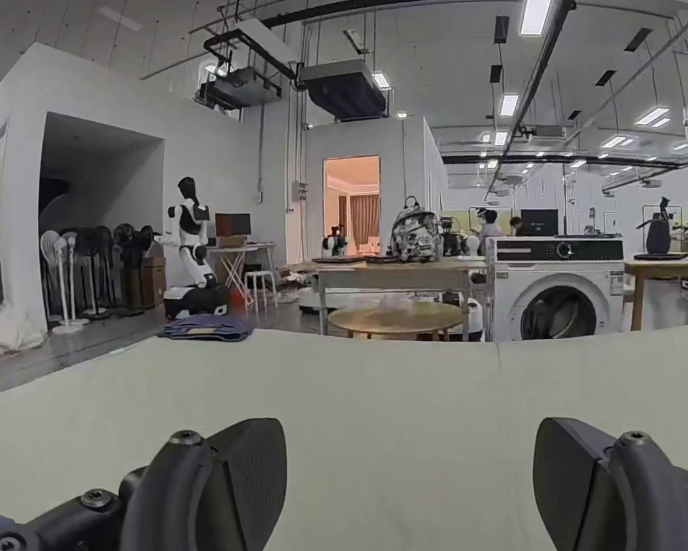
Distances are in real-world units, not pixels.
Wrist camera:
measured distance the spot at (681, 313) to the spot at (527, 178): 545 cm.
more distant: the spot at (149, 205) or the spot at (464, 455): The spot at (149, 205).
direct distance the spot at (464, 455)–the spot at (437, 518): 13 cm.
